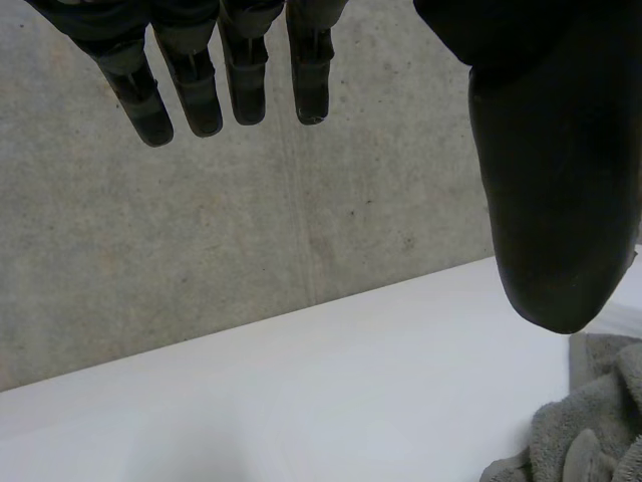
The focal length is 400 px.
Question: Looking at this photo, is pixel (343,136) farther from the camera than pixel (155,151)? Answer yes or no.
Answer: yes

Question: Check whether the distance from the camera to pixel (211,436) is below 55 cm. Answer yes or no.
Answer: yes

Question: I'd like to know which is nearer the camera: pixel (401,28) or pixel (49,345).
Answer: pixel (49,345)

